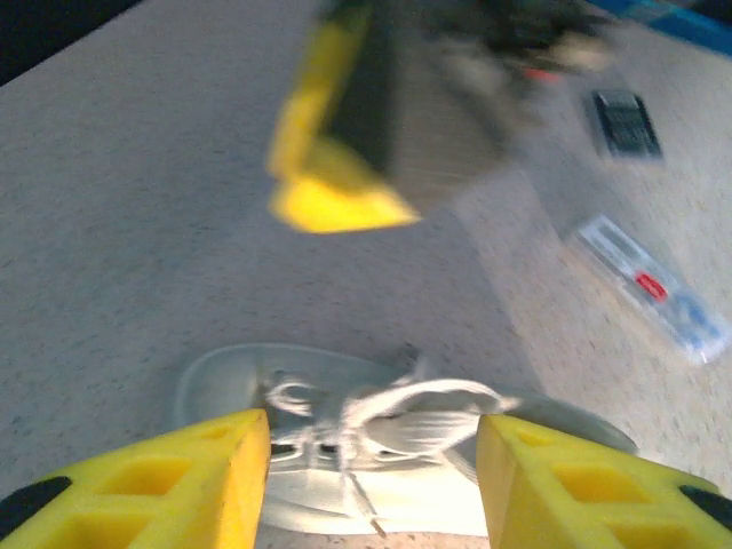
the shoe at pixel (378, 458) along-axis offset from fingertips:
7 centimetres
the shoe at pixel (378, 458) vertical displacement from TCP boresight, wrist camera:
Down by 9 centimetres
